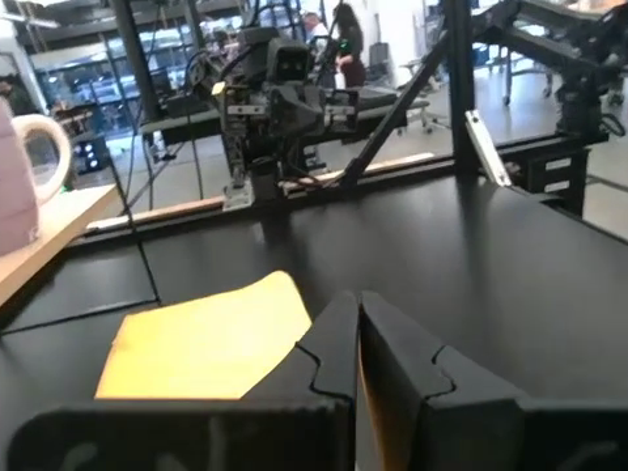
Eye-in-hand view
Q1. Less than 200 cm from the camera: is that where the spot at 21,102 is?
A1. no

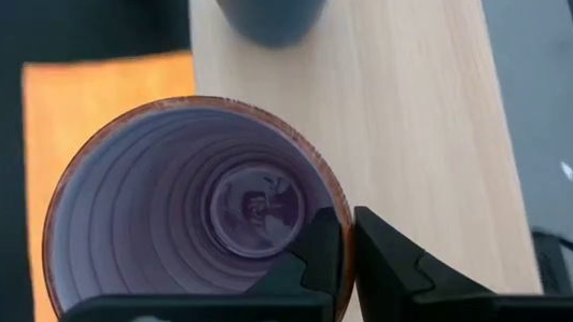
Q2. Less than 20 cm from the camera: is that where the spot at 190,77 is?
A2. no

